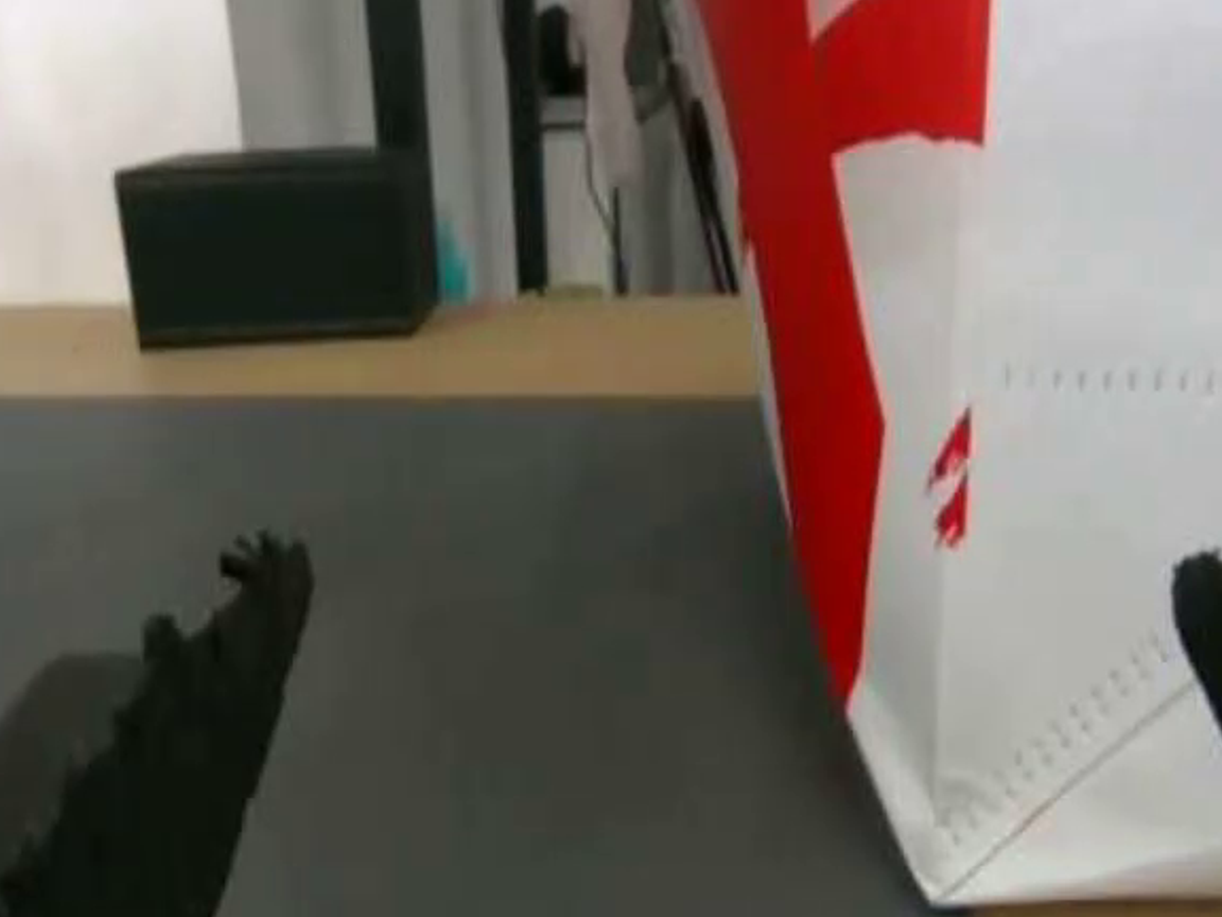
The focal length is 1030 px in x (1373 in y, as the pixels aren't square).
### Distance, the bag at [1203, 160] to the black box at [306, 240] (cm)?
65.2 cm

### length the black box please
(in cm)
22.1 cm

